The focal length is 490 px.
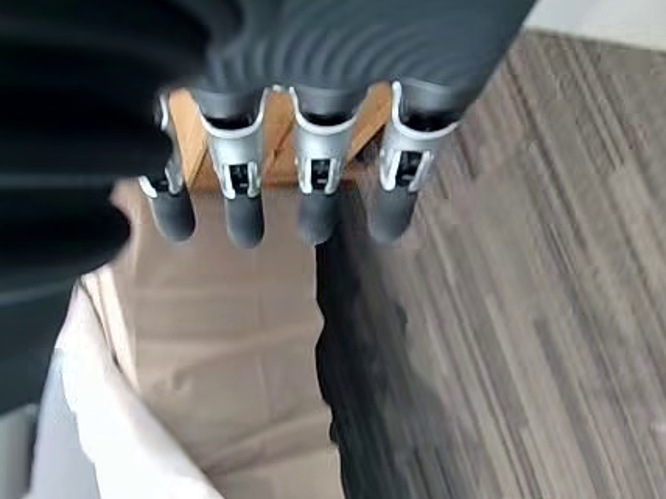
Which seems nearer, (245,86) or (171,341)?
(245,86)

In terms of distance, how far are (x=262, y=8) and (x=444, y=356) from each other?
89.5 centimetres

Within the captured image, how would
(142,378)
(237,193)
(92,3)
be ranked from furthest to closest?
1. (142,378)
2. (237,193)
3. (92,3)

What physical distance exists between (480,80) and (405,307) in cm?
88.2

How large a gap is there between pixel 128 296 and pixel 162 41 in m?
0.80

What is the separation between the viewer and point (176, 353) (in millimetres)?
791

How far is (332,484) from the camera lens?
82.0 centimetres

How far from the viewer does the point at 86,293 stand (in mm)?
861

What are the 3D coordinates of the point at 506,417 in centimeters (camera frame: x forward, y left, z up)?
(83.2, -28.2, -27.8)

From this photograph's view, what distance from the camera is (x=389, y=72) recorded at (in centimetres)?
10.0

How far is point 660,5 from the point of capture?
400 mm

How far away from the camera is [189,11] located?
6.6cm

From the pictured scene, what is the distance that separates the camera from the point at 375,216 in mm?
170

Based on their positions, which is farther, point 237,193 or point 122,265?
point 122,265

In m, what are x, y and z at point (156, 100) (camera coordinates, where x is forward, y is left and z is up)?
(0.072, 0.026, 0.022)

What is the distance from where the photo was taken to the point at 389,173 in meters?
0.15

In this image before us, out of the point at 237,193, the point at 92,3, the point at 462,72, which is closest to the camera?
the point at 92,3

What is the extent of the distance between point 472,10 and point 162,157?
0.174 ft

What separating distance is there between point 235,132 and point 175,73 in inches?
2.80

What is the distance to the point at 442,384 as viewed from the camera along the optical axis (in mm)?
922

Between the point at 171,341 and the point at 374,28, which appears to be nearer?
the point at 374,28

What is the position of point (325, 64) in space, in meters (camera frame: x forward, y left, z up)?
(0.092, 0.002, 0.032)
